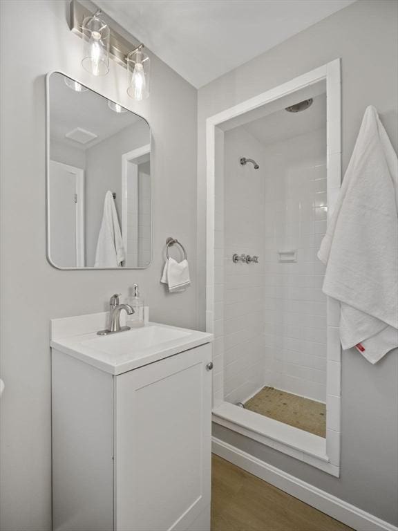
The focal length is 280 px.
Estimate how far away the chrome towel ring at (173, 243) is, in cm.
180.2
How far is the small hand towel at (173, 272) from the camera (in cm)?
177.2
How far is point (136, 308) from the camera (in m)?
1.501
